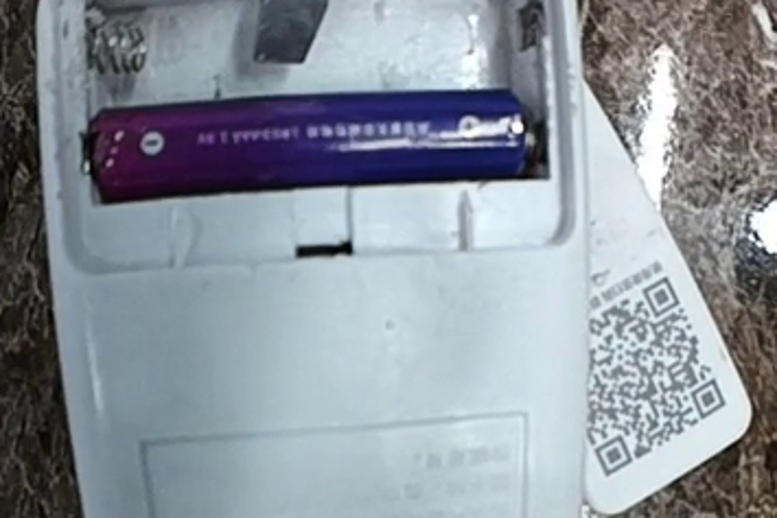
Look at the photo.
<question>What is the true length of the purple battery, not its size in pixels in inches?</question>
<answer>Approximately 1.8 inches.</answer>
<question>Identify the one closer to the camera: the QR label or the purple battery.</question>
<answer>The closer one is the purple battery.</answer>
